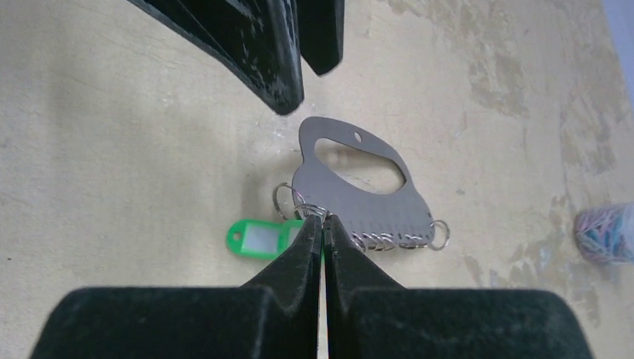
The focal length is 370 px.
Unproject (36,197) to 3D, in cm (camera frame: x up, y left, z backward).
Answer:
(-0.9, 14.2, -18.9)

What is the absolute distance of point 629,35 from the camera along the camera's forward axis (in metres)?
0.51

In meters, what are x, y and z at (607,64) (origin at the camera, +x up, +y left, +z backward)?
(0.152, -0.384, -0.474)

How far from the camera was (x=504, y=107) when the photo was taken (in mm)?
361

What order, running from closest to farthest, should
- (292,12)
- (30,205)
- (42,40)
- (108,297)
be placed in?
(108,297), (292,12), (30,205), (42,40)

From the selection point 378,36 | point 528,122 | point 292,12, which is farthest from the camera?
point 528,122

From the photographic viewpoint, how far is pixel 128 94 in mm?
220

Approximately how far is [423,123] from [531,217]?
139 millimetres

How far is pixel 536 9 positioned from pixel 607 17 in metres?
0.17

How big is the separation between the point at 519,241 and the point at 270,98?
0.28 m

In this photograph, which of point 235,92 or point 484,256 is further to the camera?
point 484,256

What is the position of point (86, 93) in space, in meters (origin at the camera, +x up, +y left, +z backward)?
(0.048, 0.130, -0.211)

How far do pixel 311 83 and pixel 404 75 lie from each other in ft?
0.29

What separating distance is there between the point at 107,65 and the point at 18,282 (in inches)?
4.92

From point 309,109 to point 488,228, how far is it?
7.17 inches

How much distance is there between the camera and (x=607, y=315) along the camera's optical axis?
345mm

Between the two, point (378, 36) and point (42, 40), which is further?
point (378, 36)

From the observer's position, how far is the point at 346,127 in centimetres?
26.9

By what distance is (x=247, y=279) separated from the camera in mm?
220

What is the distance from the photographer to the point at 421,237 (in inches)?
10.20

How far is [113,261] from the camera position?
0.640ft

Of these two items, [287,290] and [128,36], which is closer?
[287,290]

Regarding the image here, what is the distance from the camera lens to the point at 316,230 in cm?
12.2
